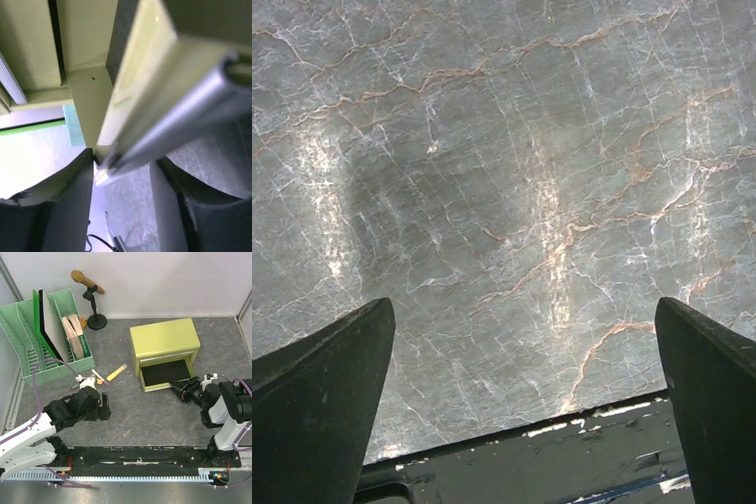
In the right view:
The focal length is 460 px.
> How far apart sideways are the gripper tips and the black base rail at pixel <581, 452>, and in what direction?
The left/right gap between the gripper fingers and the black base rail at pixel <581, 452> measures 34 mm right.
